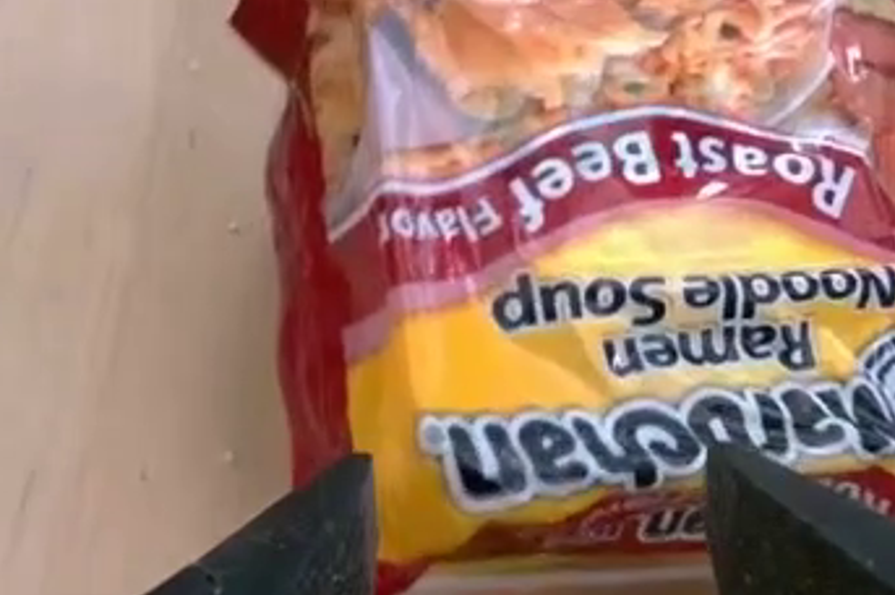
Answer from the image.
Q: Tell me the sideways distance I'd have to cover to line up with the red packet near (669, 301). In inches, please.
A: About 0.9 inches right.
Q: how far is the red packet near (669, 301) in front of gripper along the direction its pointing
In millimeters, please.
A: 27 millimeters.
